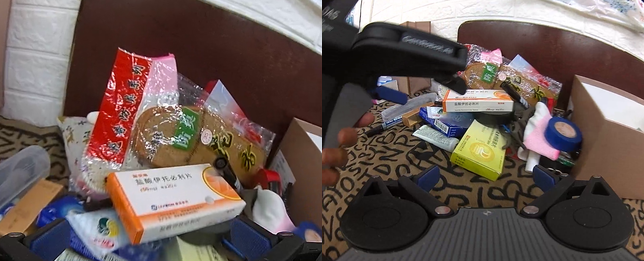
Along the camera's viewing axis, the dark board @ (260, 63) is 14.2 inches out.
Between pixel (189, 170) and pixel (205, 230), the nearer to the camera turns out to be pixel (205, 230).
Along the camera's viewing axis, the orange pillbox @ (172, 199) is 8.2 inches out.
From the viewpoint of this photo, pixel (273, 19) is 13.9 inches away.
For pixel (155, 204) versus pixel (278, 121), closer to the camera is pixel (155, 204).
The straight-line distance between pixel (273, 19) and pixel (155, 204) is 13.5 inches.
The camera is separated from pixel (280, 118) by 15.6 inches.
